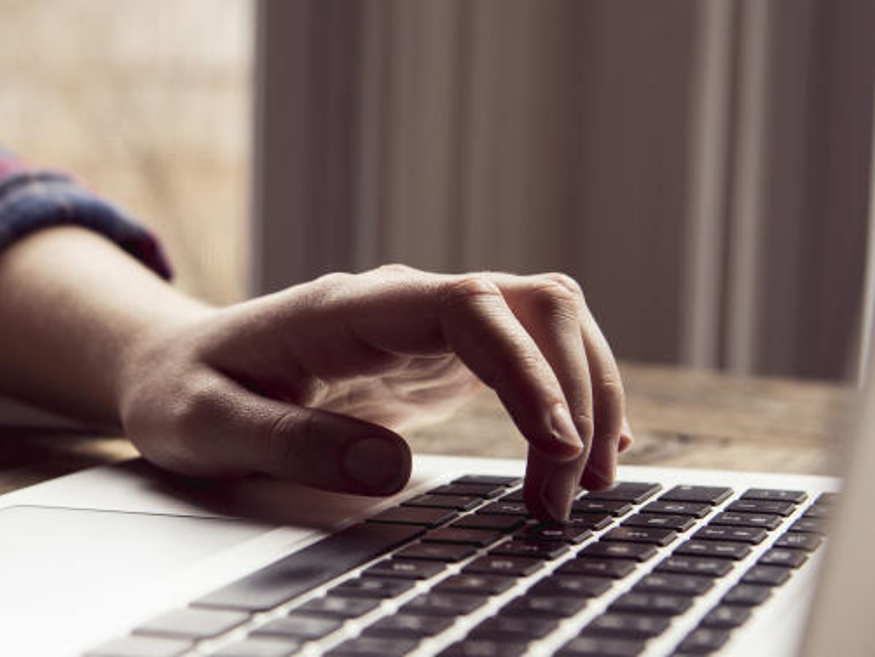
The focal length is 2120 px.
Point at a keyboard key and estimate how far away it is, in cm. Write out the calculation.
Position in the image: (310, 567)
Endpoints: (198, 607), (423, 509)
Apparent span = √((423 - 198)² + (607 - 509)²) = 245 px
Real span ≈ 6.4 cm
Distance = focal length × real span / apparent span = 2120 × 6.4 / 245 = 55.4 cm
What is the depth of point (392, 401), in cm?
74.7
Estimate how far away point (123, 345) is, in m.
0.76
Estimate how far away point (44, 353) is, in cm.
80.1
